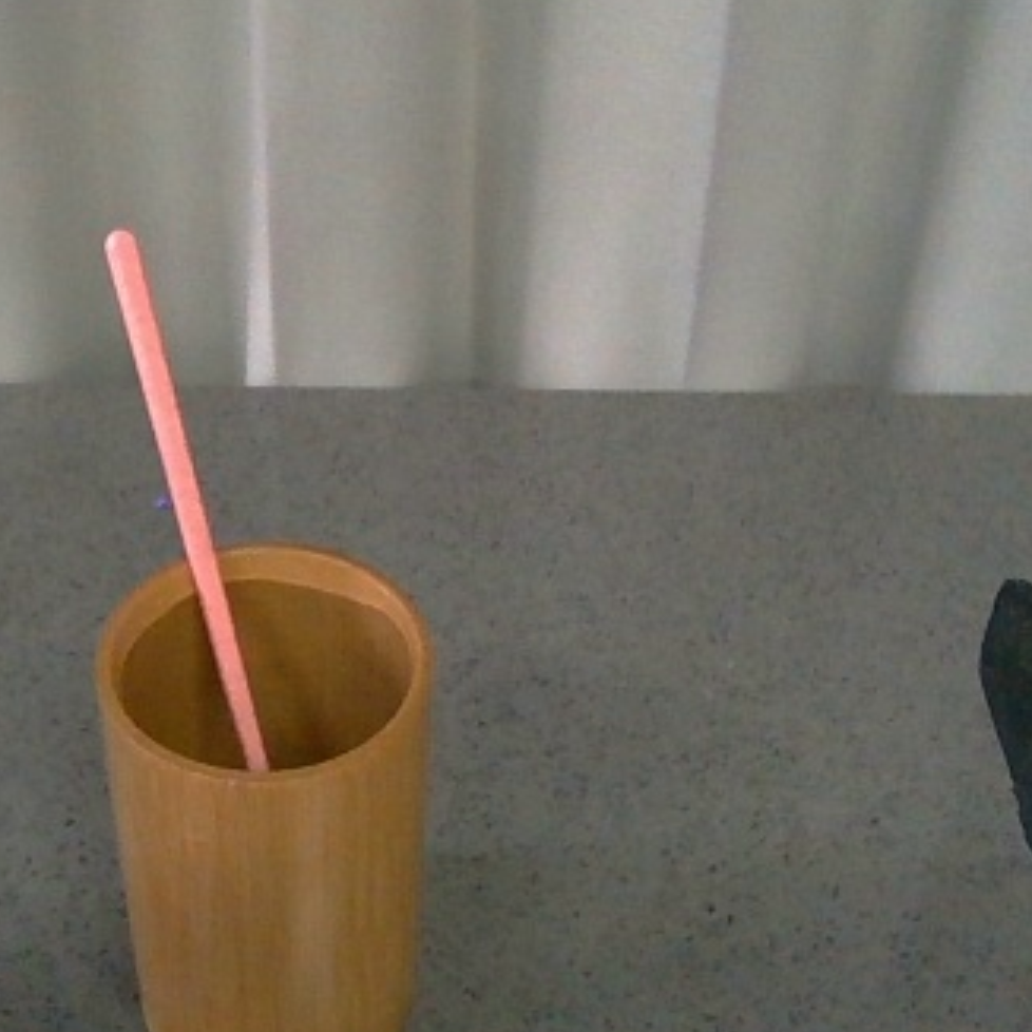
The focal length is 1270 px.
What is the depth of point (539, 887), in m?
0.397
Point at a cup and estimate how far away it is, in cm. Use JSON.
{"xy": [267, 881], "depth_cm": 29.0}
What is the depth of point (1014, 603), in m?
0.097
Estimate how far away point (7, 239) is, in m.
0.627
